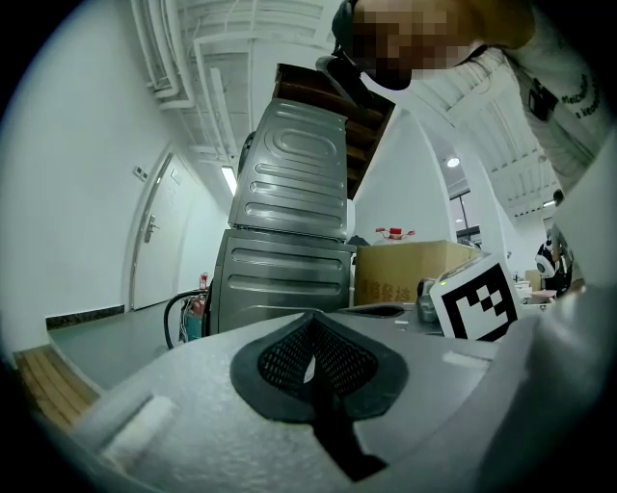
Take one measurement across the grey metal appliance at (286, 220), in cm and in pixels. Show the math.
Actual size ≈ 44.7 cm
Endpoints: (229, 214), (345, 228)
Size in the image = √((345 − 229)² + (228 − 214)²) = 117 px
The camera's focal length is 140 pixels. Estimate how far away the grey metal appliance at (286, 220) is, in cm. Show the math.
Depth = focal length × actual size / size in the image = 140 × 44.7 / 117 = 53.5 cm
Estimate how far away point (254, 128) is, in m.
1.433
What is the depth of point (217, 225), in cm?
323.1
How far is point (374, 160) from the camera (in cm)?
168.5
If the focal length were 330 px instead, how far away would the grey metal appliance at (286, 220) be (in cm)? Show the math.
Depth = focal length × actual size / size in the image = 330 × 44.7 / 117 = 126.1 cm
